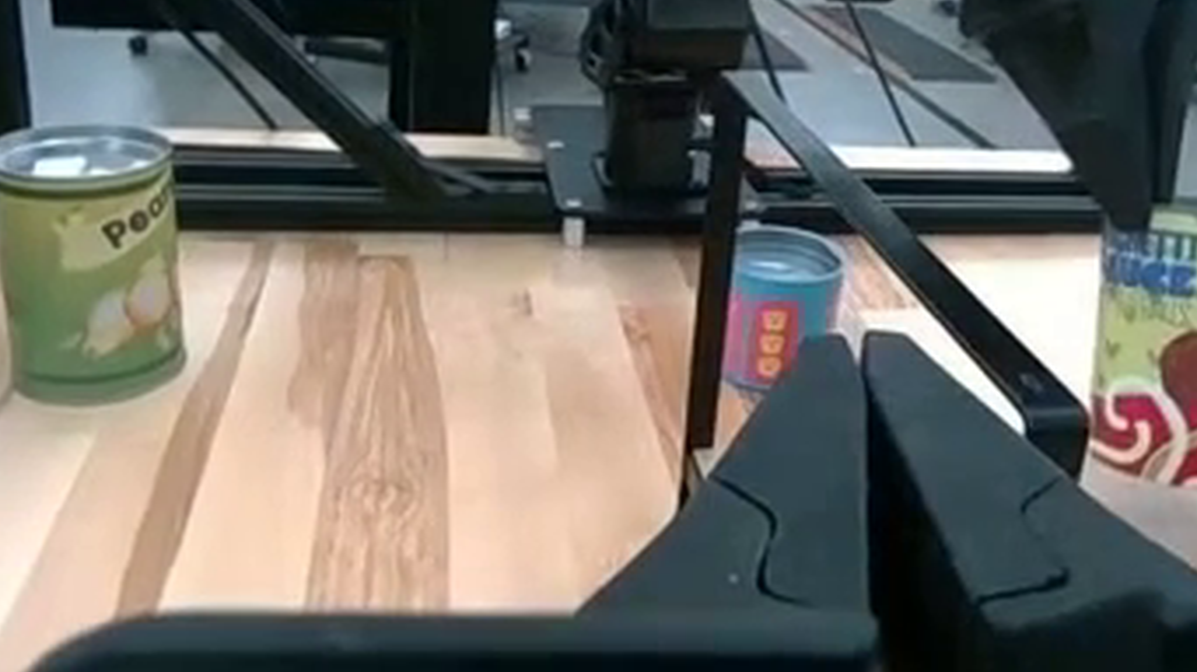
Query: Moving the yellow-green can at (78, 183) which way, left or right, would make it less off-centre in the picture?
Result: Right
Query: Should a rope on the yellow-green can at (78, 183) be pulled leftwards to centre it in the frame?
Result: No
Query: Would the centre of the photo get closer to the blue can at (789, 278) if the blue can at (789, 278) were nudged slightly rightward?
Result: No
